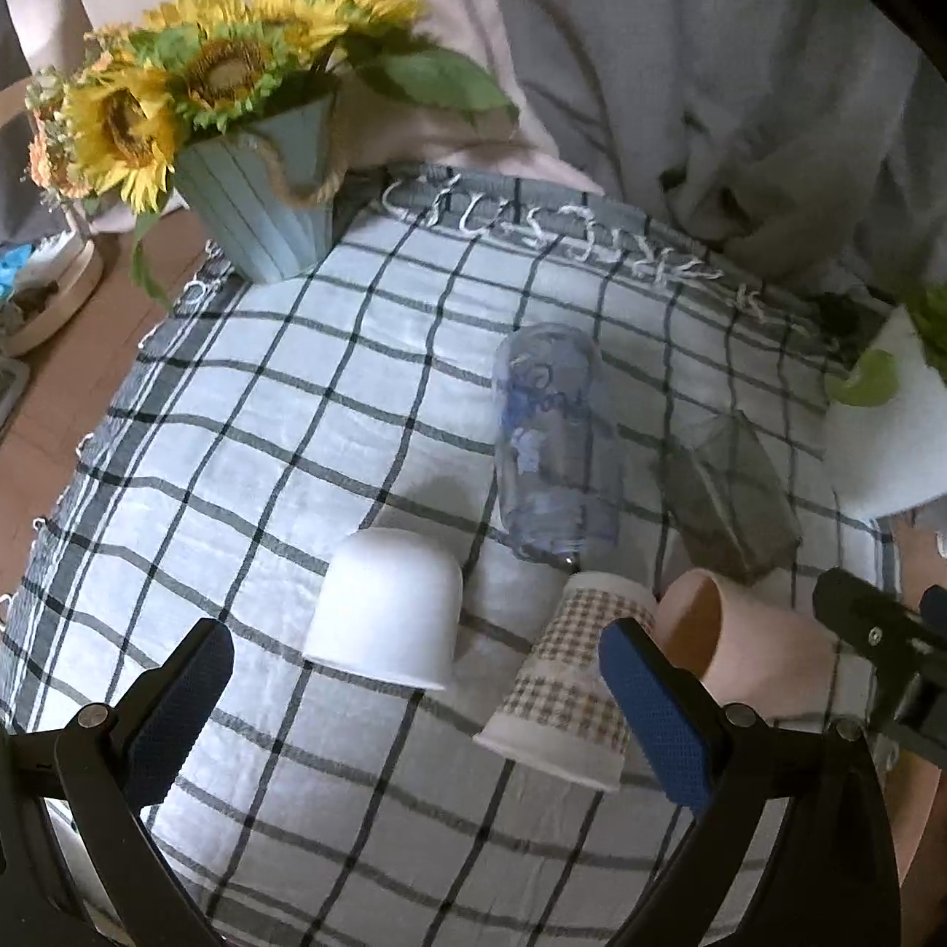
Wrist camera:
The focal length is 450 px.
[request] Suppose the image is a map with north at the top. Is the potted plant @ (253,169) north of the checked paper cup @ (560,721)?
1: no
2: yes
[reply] 2
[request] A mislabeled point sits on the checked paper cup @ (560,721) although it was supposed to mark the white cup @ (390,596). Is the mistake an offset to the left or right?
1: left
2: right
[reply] 2
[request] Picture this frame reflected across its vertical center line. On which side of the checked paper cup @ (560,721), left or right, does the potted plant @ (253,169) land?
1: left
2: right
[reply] 2
